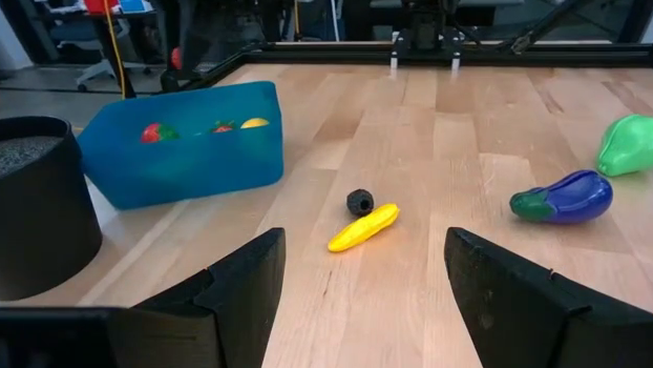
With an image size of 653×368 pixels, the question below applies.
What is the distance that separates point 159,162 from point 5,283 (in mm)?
131

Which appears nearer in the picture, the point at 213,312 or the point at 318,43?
the point at 213,312

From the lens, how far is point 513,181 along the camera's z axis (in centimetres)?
31.3

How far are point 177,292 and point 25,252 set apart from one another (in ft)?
0.788

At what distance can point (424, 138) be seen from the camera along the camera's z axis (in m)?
0.392

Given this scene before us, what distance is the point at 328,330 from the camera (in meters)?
0.206

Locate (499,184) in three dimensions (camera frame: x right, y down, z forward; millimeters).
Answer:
(159, 1, 311)

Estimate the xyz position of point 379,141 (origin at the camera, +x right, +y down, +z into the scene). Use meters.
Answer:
(0.061, -0.049, 0.393)

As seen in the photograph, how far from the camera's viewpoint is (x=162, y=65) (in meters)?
3.579

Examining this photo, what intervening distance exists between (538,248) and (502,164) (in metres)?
0.115

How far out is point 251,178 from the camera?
0.328 m

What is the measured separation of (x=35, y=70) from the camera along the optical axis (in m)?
3.814

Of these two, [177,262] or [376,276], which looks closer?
[376,276]

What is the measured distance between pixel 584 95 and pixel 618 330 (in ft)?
1.762

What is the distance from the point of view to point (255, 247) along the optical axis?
0.089 m

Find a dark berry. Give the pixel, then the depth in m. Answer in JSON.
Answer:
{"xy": [359, 200], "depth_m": 0.276}

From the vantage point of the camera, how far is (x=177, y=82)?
578 millimetres

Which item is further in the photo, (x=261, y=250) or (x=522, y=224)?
(x=522, y=224)
